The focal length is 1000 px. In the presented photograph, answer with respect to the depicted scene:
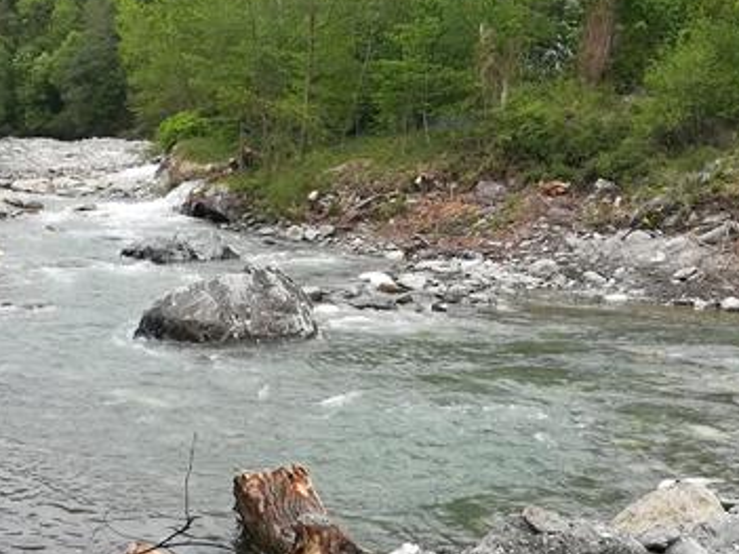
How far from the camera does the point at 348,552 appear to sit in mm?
7349

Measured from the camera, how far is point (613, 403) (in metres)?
12.0

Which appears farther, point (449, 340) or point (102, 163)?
point (102, 163)

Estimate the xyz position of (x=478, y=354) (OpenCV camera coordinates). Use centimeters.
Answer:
(157, 113, 1444)

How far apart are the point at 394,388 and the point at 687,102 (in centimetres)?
1777

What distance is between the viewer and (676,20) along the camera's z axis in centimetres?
3554

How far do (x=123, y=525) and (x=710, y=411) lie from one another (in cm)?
704

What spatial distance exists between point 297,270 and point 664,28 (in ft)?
66.7

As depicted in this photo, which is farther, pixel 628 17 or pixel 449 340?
pixel 628 17

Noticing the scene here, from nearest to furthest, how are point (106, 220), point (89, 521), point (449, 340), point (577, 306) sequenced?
point (89, 521)
point (449, 340)
point (577, 306)
point (106, 220)

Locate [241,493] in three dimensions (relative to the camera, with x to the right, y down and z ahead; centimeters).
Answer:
(-103, 174, 790)

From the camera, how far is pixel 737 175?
24146mm

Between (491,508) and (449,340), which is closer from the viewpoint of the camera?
(491,508)

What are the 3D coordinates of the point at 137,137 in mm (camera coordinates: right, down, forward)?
(-16614, -9915, 71597)

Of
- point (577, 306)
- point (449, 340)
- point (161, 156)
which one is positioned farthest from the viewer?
point (161, 156)

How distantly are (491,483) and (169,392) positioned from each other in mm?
4540

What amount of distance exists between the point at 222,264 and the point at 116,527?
14.4 meters

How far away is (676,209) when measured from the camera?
952 inches

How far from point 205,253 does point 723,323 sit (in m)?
11.2

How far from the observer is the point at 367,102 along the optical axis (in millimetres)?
36612

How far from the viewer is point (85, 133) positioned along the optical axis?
257ft

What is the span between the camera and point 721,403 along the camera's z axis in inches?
476

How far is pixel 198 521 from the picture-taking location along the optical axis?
825 cm
